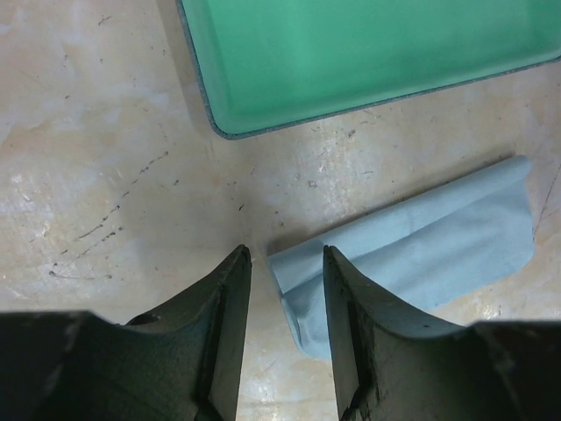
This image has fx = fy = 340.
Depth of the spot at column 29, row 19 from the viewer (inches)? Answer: 4.6 inches
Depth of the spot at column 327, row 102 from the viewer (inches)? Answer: 5.3 inches
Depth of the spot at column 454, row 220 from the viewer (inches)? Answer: 6.8 inches
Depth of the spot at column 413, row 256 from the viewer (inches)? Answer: 6.7 inches
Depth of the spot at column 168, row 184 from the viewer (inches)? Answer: 5.5 inches
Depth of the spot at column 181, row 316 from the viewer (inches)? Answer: 3.0 inches
